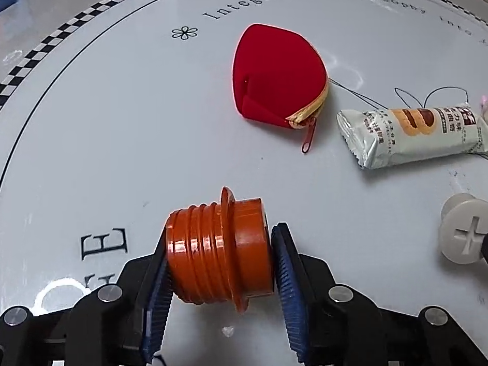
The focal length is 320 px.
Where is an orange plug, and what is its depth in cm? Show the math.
Location: (221, 249)
Opposite edges: (166, 262), (269, 241)
Span in the image = √((269 − 166)² + (262 − 241)²) = 105 px
Real span ≈ 3.2 cm
Depth = focal length × real span ÷ span in the image = 320 × 3.2 ÷ 105 = 9.8 cm
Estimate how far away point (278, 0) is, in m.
0.316
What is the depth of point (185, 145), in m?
0.183
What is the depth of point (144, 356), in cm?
6.4
